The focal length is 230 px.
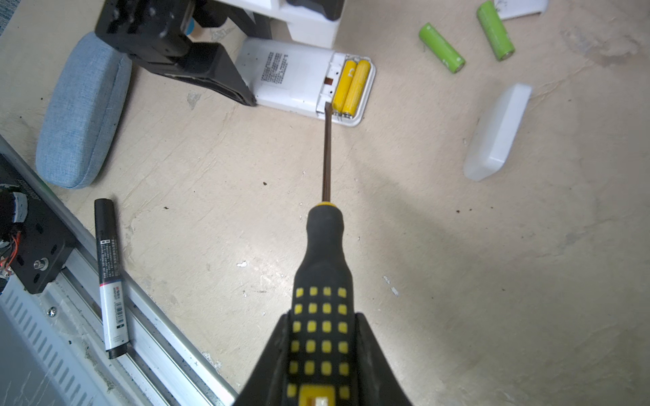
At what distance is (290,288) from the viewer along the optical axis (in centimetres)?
19.2

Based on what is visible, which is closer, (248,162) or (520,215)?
(520,215)

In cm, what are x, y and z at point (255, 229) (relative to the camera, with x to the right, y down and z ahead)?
(-5.9, 2.5, 20.6)

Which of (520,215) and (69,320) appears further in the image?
(69,320)

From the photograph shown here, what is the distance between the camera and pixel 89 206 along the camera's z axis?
0.26 meters

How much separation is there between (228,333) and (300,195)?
0.424 ft

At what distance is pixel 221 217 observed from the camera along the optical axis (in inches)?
8.48

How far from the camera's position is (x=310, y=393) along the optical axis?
5.9cm

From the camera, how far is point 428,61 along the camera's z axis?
0.615ft

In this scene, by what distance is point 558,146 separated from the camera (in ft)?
0.52

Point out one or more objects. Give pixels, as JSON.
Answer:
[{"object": "screwdriver", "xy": [325, 267]}]

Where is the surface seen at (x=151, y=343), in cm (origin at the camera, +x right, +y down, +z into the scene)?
(-16.2, 12.8, 21.8)

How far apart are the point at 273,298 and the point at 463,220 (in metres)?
0.16

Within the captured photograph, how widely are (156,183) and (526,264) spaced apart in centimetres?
32.7

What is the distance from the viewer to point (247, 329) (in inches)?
7.74

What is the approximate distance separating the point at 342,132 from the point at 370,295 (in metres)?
0.13

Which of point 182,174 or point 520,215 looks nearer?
point 520,215

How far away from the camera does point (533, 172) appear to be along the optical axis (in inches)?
6.35
